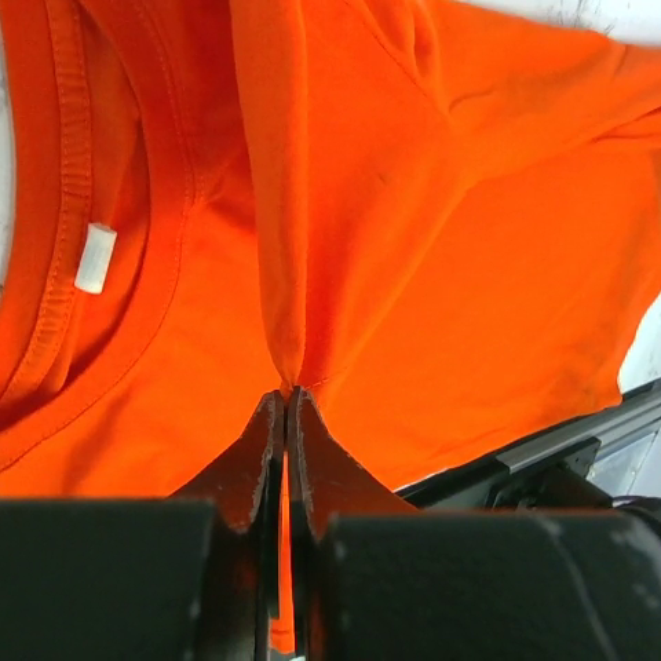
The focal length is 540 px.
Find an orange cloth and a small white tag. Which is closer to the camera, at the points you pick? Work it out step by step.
Orange cloth: at (401, 207), depth ≈ 25.7 cm
Small white tag: at (101, 237), depth ≈ 21.3 cm
Depths: 21.3 < 25.7
Closer: small white tag
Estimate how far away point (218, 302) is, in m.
0.268
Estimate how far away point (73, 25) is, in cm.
18.9
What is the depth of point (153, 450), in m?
0.285
